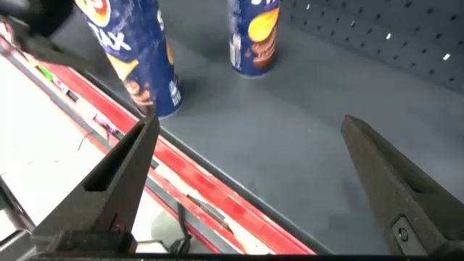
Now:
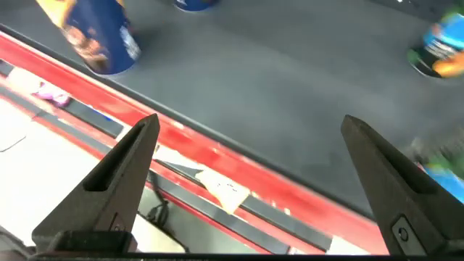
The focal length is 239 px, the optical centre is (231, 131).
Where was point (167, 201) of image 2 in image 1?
[190, 236]
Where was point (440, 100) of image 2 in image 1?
out of view
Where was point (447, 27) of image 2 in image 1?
out of view
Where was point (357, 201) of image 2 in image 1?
out of view
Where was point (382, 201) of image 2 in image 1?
on the gripper
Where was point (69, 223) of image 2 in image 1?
on the gripper
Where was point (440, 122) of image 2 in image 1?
out of view
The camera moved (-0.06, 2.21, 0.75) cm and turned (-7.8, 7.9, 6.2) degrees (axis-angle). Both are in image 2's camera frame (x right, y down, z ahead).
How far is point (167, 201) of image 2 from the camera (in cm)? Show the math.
Match in image 1: (190, 236)
Lens distortion: small
Without the rotation = (190, 236) rotated by (7.8, -7.9, -6.2) degrees = (168, 207)
Disparity in y = 207 - 201 = 6 px, too small to triangulate
Depth: about 110.6 cm
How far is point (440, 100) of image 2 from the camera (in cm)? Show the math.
Match in image 1: out of view, so can't triangulate
Depth: about 27.3 cm
